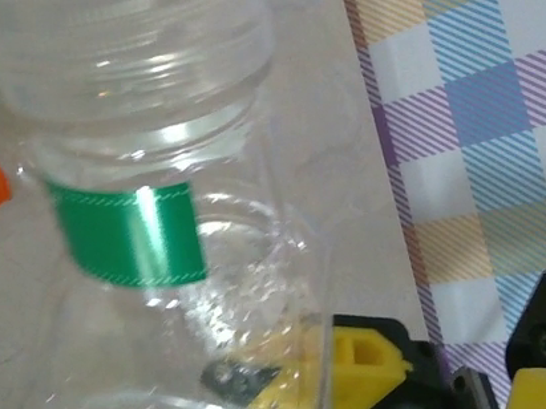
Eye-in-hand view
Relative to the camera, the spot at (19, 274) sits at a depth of 28.6 cm.
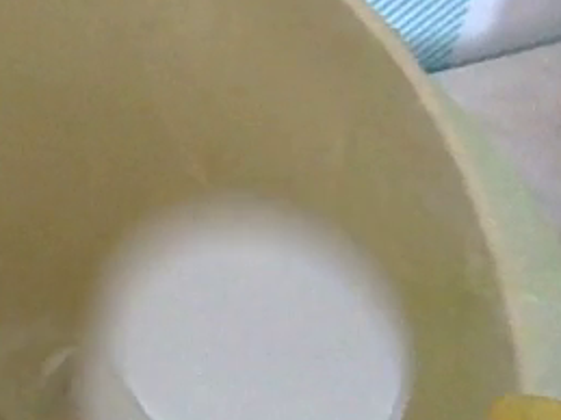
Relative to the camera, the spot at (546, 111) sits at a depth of 52.5 cm.
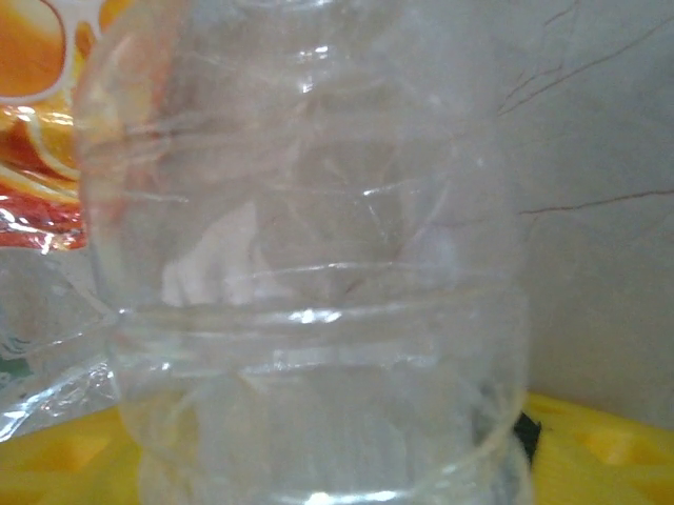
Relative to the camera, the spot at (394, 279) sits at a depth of 9.2 cm.
